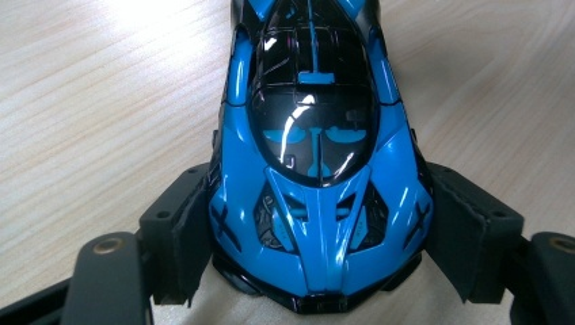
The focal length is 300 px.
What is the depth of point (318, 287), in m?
0.070
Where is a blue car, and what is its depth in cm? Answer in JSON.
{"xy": [320, 206], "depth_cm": 7.6}
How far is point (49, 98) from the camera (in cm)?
13.6
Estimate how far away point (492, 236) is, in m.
0.061
